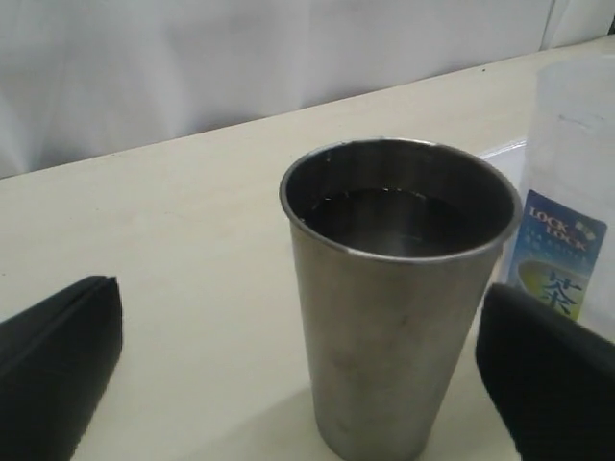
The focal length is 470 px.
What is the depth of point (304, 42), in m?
0.589
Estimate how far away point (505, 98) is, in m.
0.632
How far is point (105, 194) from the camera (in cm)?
45.9
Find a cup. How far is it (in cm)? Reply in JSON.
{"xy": [399, 288], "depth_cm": 15.2}
